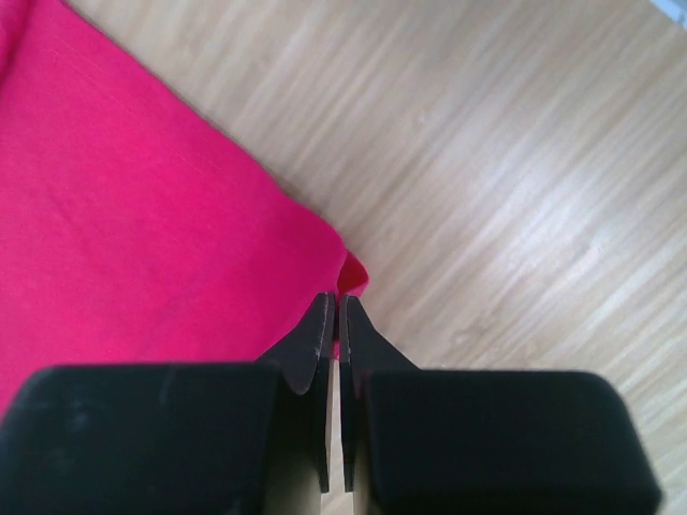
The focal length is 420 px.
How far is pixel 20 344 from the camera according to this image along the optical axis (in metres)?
0.244

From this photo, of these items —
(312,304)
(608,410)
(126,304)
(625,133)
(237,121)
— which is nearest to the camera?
(608,410)

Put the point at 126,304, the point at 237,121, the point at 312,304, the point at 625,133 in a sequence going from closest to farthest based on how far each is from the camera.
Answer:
the point at 312,304
the point at 625,133
the point at 237,121
the point at 126,304

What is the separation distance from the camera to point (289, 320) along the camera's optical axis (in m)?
0.209

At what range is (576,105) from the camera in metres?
0.171

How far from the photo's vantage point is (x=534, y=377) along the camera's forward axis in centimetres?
3.4

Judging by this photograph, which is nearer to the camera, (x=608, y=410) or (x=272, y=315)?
(x=608, y=410)

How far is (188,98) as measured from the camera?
0.656 ft

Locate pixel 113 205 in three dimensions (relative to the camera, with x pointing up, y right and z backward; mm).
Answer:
(27, -120, -217)

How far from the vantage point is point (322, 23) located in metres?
0.182

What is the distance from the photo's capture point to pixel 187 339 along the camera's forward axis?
22.4 cm

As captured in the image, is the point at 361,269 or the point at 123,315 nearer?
the point at 361,269

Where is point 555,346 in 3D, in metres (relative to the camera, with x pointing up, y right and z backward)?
(-0.041, 0.096, -0.191)

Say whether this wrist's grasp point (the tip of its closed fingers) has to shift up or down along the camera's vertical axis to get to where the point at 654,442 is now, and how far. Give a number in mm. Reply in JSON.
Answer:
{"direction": "down", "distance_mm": 67}

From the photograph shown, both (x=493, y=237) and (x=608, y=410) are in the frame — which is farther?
(x=493, y=237)

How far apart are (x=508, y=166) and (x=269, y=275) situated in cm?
12.1

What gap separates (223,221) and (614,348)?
0.626 feet

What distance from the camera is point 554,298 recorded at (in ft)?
0.613

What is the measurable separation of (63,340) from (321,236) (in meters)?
0.166

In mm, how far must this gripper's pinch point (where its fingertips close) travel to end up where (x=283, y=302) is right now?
66

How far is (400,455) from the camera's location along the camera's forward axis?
0.100 ft

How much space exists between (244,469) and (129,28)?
230mm

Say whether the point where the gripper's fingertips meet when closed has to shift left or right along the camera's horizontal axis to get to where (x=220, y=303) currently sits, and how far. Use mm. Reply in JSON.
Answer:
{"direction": "left", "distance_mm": 61}

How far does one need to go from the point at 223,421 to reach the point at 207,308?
0.196 m

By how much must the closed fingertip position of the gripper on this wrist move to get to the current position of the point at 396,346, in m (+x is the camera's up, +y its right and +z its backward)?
(-0.025, 0.028, -0.055)

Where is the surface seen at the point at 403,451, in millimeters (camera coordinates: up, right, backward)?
(-14, 4, -31)

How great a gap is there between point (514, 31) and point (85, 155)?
0.211m
